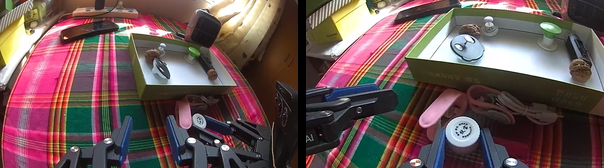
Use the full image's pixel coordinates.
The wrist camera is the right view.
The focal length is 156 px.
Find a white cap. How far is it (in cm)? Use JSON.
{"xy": [462, 132], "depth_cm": 11.5}
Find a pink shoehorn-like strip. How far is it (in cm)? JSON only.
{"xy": [437, 111], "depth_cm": 12.7}
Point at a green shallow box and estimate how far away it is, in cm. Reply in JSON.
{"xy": [513, 78], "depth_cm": 12.5}
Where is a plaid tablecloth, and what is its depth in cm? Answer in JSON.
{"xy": [589, 151], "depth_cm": 10.1}
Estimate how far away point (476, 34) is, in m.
0.20
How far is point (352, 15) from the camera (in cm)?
35.6
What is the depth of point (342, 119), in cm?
7.0
